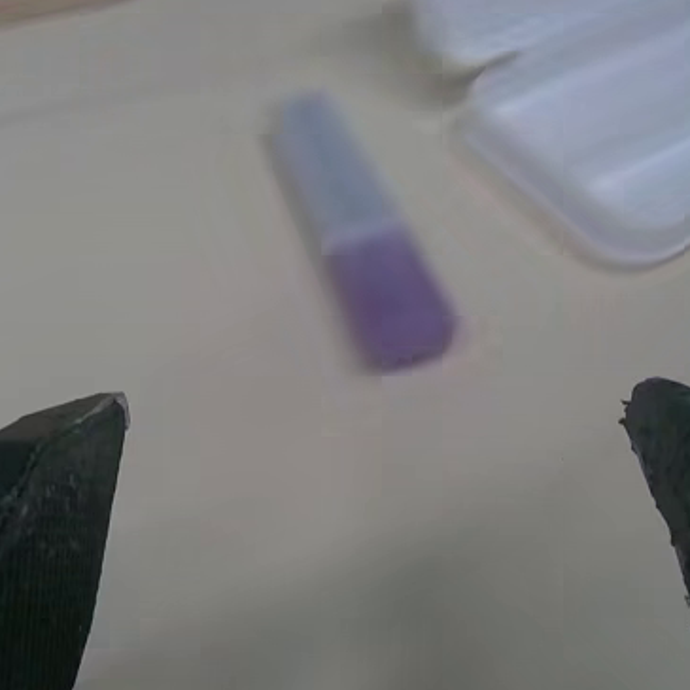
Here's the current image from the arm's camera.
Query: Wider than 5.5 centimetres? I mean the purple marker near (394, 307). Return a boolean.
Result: False
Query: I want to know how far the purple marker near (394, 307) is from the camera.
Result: 204 millimetres
